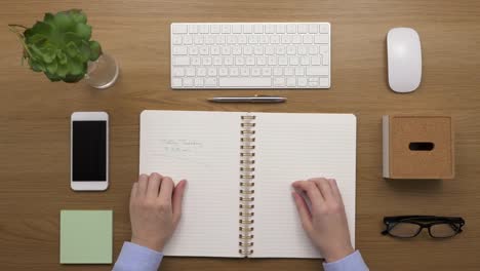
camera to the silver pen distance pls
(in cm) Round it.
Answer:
Around 106 centimetres.
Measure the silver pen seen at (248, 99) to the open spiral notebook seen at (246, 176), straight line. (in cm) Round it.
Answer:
Around 14 centimetres.
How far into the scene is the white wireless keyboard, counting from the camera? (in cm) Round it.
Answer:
Around 105 centimetres.
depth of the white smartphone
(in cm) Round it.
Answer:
Around 106 centimetres.
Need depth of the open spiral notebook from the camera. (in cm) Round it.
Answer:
Around 106 centimetres.
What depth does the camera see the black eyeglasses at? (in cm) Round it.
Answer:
Around 105 centimetres.
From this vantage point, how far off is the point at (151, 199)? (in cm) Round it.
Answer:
Around 104 centimetres.
